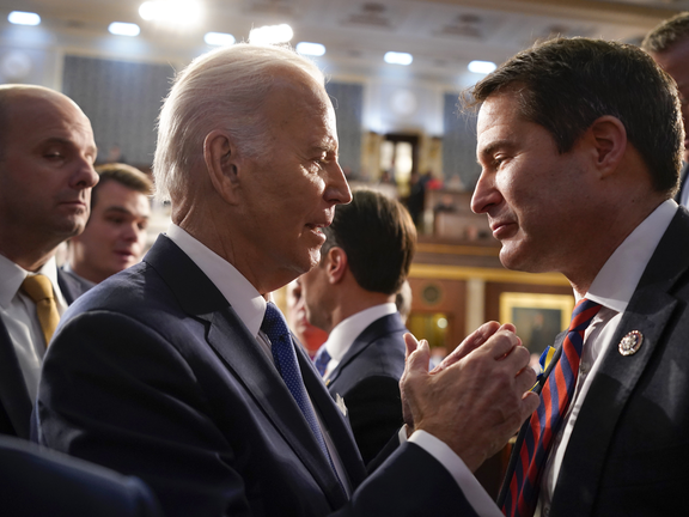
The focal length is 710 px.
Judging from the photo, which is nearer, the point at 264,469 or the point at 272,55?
the point at 264,469

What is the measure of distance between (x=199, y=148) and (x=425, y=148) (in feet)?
50.9

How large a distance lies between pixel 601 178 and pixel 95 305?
1.13 m

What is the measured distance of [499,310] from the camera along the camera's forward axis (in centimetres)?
1322

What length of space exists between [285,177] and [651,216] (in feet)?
2.74

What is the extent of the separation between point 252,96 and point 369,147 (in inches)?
597

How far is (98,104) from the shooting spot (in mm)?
15221

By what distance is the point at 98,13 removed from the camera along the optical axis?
43.4 ft

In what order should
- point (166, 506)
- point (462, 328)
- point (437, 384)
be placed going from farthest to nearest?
point (462, 328)
point (437, 384)
point (166, 506)

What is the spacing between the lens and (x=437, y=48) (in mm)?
14626

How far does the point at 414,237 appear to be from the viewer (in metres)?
2.87

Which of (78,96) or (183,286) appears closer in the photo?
(183,286)

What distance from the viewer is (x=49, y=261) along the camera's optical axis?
2.41 metres

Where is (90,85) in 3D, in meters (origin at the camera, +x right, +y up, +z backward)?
(-5.39, 3.66, -15.10)

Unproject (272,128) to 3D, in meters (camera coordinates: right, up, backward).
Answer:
(-0.17, 0.30, -1.67)

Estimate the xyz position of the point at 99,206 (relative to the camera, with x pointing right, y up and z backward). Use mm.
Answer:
(-1413, 300, -4114)

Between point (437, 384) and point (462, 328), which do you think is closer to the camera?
point (437, 384)

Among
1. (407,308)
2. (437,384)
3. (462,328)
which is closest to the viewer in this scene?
(437,384)

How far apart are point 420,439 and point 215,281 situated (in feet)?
1.89

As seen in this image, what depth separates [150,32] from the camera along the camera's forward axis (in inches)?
554

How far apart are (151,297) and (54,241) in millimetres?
1007

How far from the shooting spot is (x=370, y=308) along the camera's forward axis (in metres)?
2.72

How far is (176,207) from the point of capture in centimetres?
173
